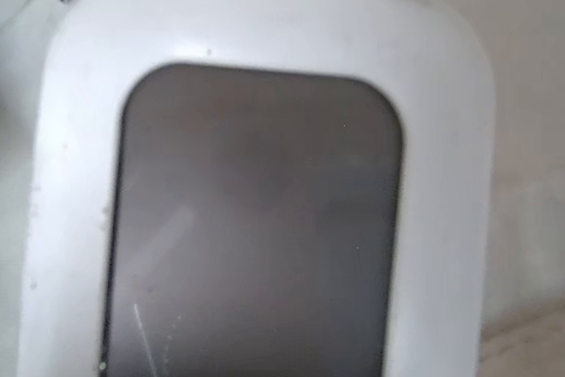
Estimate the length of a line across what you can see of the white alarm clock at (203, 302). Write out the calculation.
Real size ≈ 6.5 cm
Edges: (23, 287), (479, 325)
Size in pixels = √((479 − 23)² + (325 − 287)²) = 458 px
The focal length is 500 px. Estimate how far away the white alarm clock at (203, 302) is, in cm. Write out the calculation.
Depth = focal length × real size / size in pixels = 500 × 6.5 / 458 = 7.1 cm
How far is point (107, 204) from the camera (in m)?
0.07
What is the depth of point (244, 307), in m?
0.07
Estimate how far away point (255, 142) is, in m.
0.07
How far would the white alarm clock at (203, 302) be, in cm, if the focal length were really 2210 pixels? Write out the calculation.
Depth = focal length × real size / size in pixels = 2210 × 6.5 / 458 = 31.4 cm
